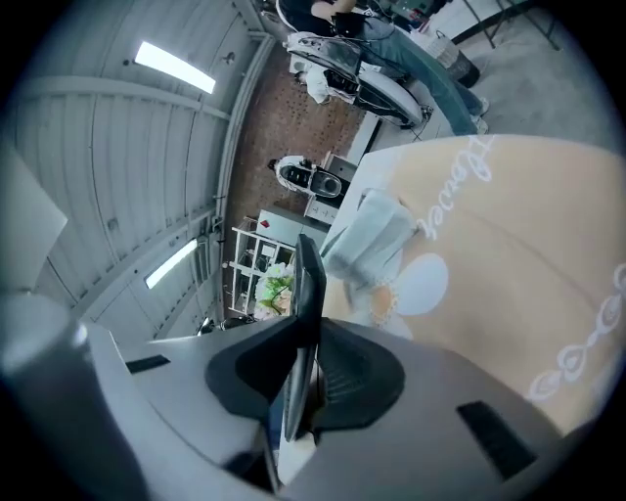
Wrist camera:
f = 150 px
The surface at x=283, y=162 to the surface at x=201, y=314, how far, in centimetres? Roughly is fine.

approx. 521cm

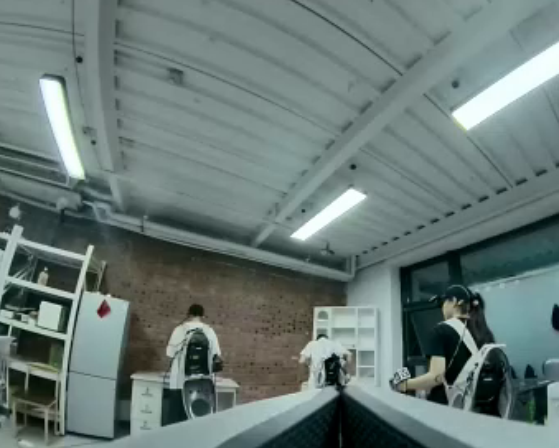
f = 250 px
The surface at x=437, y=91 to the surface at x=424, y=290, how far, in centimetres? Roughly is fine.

approx. 286cm

